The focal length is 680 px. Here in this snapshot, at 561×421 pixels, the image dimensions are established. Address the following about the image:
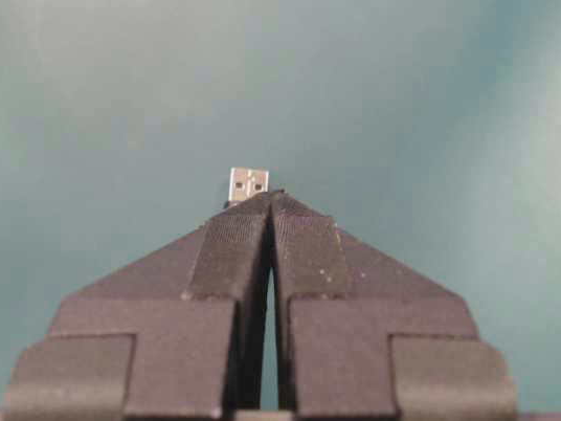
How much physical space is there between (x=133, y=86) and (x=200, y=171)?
0.036 m

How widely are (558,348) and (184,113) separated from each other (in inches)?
5.37

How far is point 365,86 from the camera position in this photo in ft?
0.776

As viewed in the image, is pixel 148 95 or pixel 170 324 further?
pixel 148 95

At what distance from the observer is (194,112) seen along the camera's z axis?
0.739 ft

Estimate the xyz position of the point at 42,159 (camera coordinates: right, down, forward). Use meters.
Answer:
(-0.076, -0.016, 0.215)

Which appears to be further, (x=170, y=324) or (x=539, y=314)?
(x=539, y=314)

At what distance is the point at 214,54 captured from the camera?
22.8cm

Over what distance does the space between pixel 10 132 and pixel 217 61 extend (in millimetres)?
70

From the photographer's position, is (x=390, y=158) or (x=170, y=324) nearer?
(x=170, y=324)

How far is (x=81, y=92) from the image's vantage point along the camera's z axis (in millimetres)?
220

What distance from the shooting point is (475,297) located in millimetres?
205

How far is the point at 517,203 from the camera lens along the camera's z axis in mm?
225

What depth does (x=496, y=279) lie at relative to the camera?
0.210 m

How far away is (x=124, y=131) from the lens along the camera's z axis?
0.221m

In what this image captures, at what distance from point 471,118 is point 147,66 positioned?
11.2 cm

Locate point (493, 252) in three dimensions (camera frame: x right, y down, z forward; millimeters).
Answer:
(67, 13, 214)

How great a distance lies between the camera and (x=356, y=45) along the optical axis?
23.6 centimetres

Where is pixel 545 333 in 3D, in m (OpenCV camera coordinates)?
(0.079, 0.037, 0.202)

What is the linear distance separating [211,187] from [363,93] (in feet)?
0.208

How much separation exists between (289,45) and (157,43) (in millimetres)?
44
